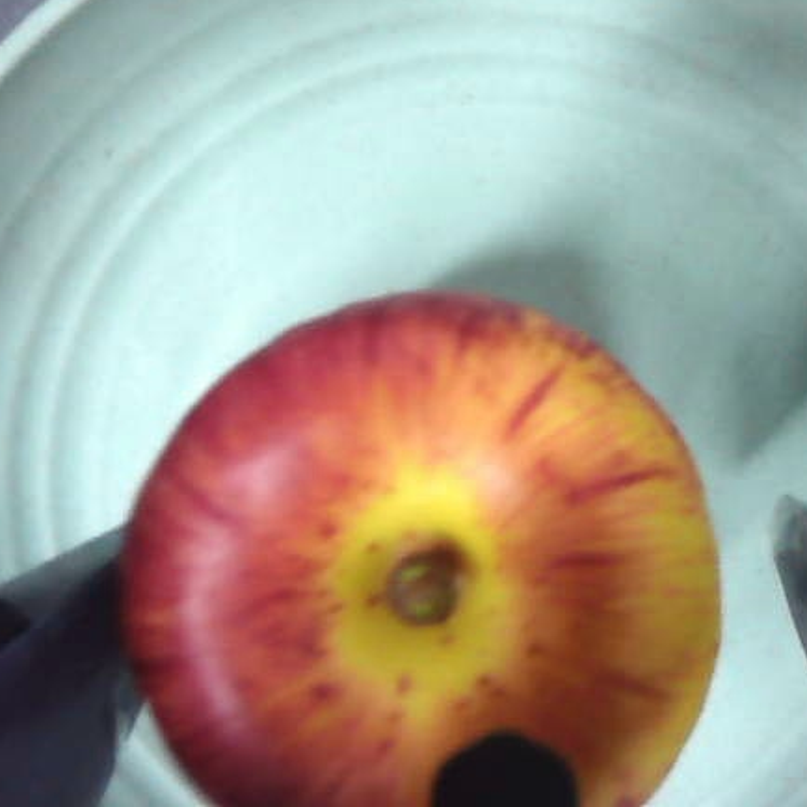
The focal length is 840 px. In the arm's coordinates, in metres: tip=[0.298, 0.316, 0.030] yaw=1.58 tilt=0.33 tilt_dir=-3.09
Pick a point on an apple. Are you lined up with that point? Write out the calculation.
Apple: at (421, 538)
Going straight down, the gripper lands at: (490, 520)
Gap right in the picture ≈ -0.007 m
Gap up in the picture ≈ 0.010 m (measured parallel to the ground, though from here the point appears below the landing spot)
Picture right, in the arm's axes = (cos(yaw), sin(yaw)) = (cos(1.58), sin(1.58)) = (-0.009, 1.000)
Picture up, in the arm's axes = (-sin(yaw), cos(yaw)) = (-1.000, -0.009)
Move = gap right × picture right + gap up × picture up = -0.007 × (-0.009, 1.000) + 0.010 × (-1.000, -0.009) = (-0.010, -0.007) m
Goal = tip + move = (0.298, 0.316) + (-0.010, -0.007) = (0.288, 0.309) m
Distance to move = √((-0.010)² + (-0.007)²) = 0.012 m
Lined up (within 0.02 m)? 0.012 < 0.02, so yes
